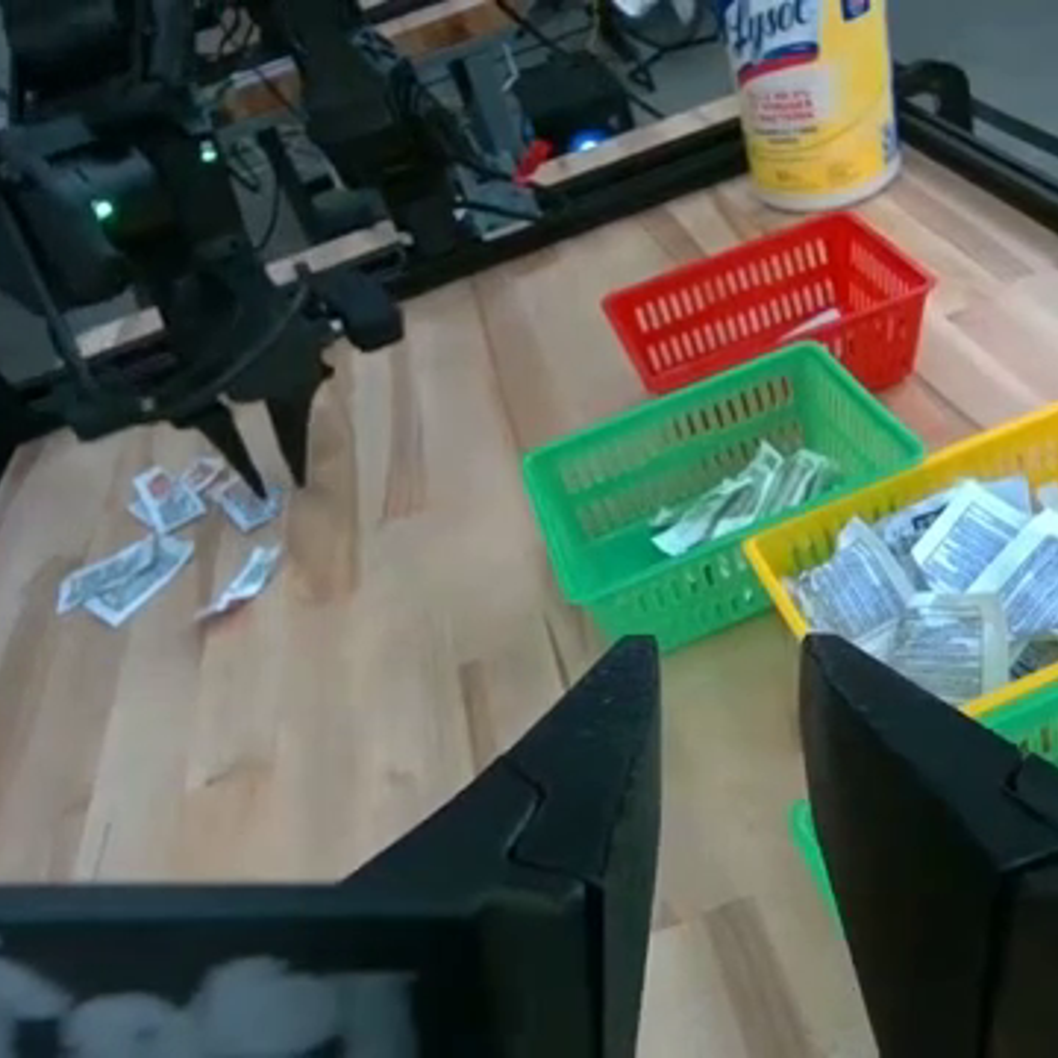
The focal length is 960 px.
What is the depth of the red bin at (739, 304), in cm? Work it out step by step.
Real span ≈ 17.2 cm
Opposite edges: (603, 304), (924, 300)
Span in pixels = sqrt((924 - 603)^2 + (304 - 300)^2) = 321 px
Depth = focal length * real span / span in pixels = 960 * 17.2 / 321 = 51.4 cm
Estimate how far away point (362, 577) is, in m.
0.490
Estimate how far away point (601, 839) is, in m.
0.063
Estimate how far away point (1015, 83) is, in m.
2.705
